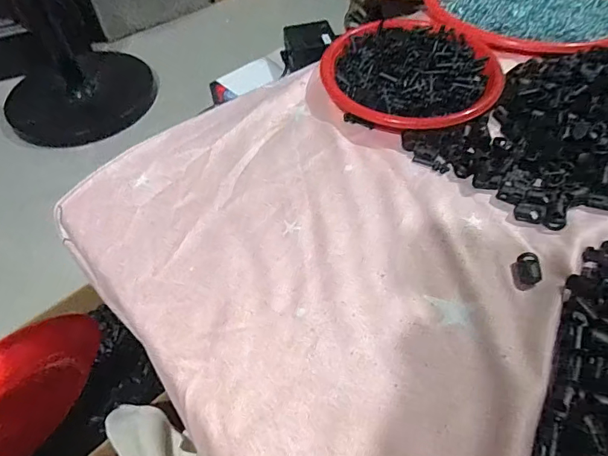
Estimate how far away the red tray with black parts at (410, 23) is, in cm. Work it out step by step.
Endpoints: (318, 73), (503, 73)
Actual span ≈ 17.4 cm
Span in pixels = 503 - 318 = 185 px
Focal length ≈ 440 px
Depth = focal length * actual span / span in pixels = 440 * 17.4 / 185 = 41.4 cm
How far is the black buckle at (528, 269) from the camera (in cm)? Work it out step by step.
Endpoints: (528, 252), (528, 286)
Actual span ≈ 2.3 cm
Span in pixels = 286 - 252 = 34 px
Depth = focal length * actual span / span in pixels = 440 * 2.3 / 34 = 29.8 cm
